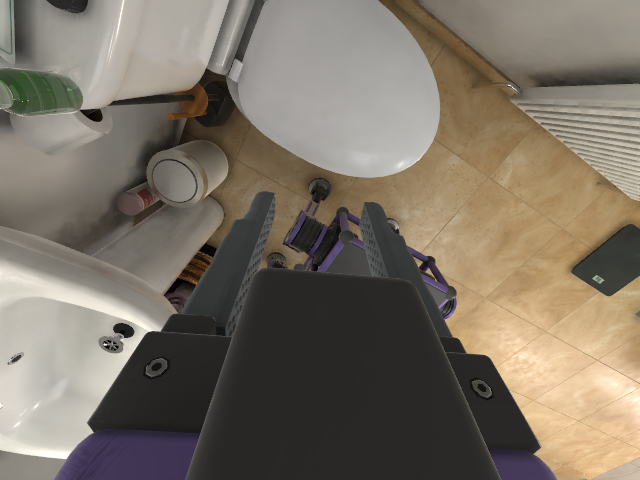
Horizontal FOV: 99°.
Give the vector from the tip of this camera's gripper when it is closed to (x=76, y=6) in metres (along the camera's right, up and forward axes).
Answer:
(-0.231, 0.203, 0.092)

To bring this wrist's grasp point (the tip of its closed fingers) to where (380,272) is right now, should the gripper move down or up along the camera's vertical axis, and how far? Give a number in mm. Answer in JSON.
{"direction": "down", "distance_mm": 33}

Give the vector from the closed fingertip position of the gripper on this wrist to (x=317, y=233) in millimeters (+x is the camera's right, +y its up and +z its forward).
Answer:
(-5, -3, 495)

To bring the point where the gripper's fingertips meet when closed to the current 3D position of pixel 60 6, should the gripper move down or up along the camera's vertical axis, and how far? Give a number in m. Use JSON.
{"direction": "up", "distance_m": 0.200}

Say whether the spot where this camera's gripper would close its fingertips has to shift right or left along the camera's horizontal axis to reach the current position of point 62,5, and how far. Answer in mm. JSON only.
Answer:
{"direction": "left", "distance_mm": 240}

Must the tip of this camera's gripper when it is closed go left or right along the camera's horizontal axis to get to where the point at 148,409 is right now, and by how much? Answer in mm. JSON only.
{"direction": "left", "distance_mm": 29}

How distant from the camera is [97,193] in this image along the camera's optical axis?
745 mm

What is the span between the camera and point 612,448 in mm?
2067

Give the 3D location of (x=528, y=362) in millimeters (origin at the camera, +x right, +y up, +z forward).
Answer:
(1243, -730, 1626)

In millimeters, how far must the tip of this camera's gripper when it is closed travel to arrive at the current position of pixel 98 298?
407

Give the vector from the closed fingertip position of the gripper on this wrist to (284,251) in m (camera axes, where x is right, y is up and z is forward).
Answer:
(-0.166, -0.073, 1.115)

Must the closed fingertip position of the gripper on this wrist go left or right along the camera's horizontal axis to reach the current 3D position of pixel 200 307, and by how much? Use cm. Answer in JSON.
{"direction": "left", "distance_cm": 3.5}

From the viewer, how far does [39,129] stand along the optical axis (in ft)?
1.348

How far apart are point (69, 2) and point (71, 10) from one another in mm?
11

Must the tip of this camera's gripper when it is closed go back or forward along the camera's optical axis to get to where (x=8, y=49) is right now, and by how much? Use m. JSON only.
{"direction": "forward", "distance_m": 0.106}

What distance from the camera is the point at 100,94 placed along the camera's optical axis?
0.314 meters

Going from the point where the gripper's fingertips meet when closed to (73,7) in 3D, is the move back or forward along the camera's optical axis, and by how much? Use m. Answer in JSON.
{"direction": "forward", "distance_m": 0.091}

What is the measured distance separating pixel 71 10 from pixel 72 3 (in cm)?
1.2

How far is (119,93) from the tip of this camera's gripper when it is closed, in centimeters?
36.4

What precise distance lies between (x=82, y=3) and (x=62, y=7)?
0.057 ft
